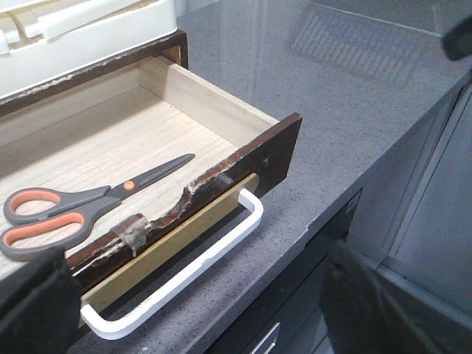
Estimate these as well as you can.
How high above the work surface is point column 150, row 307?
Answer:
5.7 in
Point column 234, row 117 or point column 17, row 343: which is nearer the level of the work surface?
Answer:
Point column 234, row 117
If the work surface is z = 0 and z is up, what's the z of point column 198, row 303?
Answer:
0.0 in
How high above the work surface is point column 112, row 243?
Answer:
7.1 in
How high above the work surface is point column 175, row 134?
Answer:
4.8 in
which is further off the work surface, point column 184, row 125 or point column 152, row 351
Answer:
Point column 184, row 125
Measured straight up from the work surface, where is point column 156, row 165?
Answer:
4.7 in
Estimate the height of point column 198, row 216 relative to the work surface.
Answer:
6.1 in
